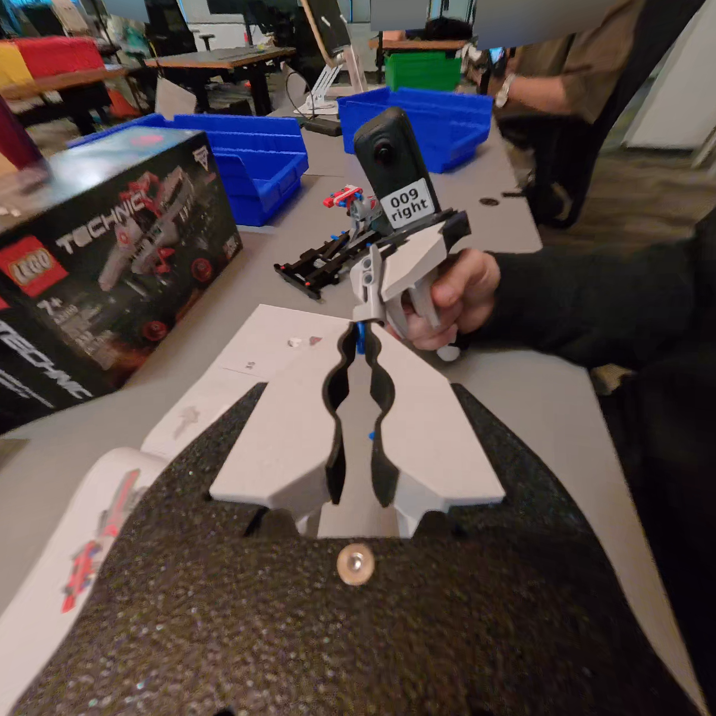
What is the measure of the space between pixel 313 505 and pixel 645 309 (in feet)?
1.08

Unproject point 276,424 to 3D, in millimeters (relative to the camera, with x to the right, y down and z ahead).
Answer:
(-22, 18, 81)

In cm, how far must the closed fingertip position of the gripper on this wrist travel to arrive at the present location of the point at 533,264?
20.1

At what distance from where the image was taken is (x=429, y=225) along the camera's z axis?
219mm

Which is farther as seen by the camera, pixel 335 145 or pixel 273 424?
pixel 335 145

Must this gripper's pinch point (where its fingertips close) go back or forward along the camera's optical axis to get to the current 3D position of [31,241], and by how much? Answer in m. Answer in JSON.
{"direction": "forward", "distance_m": 0.044}

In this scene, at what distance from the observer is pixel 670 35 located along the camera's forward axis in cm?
74.1

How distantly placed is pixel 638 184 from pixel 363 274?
350.7 cm

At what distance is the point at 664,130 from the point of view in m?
2.81

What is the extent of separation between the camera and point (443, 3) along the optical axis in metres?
2.84

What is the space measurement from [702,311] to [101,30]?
18.955ft

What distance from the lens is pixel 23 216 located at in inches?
7.69

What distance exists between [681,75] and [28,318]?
4481mm

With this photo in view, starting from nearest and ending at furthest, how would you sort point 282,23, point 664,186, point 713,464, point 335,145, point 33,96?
point 713,464 → point 335,145 → point 33,96 → point 664,186 → point 282,23

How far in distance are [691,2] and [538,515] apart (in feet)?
4.34

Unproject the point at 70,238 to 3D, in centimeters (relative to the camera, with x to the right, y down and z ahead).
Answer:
(-20.9, -8.7, 21.9)

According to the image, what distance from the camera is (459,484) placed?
0.218 feet

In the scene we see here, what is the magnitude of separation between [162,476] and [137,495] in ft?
0.54

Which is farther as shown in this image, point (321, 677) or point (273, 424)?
point (273, 424)

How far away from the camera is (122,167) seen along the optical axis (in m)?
0.26

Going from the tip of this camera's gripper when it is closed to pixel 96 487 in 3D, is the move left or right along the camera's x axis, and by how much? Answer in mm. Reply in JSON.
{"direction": "left", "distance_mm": 167}

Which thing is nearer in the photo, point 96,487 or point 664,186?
point 96,487

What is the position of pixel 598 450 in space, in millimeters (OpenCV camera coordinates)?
(187, 72, 233)

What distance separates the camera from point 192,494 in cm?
6.4

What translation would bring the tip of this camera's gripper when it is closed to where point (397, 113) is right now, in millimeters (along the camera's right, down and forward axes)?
(29, -162, 65)

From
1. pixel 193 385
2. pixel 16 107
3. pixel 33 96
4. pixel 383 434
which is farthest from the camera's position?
pixel 16 107

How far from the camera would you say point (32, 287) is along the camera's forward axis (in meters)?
0.20
